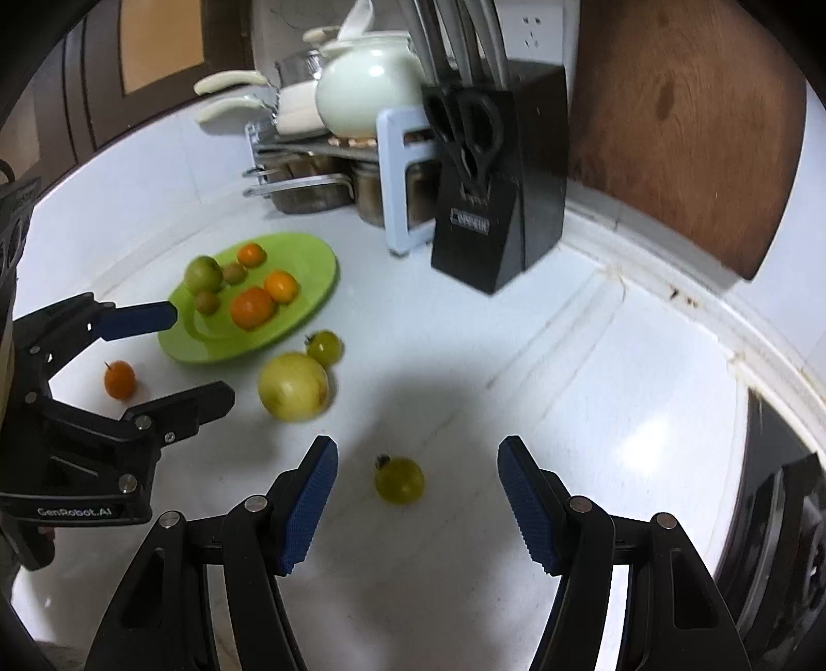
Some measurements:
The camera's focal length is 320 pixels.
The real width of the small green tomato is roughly 3.0 cm.
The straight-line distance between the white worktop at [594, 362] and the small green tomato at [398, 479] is 19.6 cm.
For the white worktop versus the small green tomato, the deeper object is the white worktop.
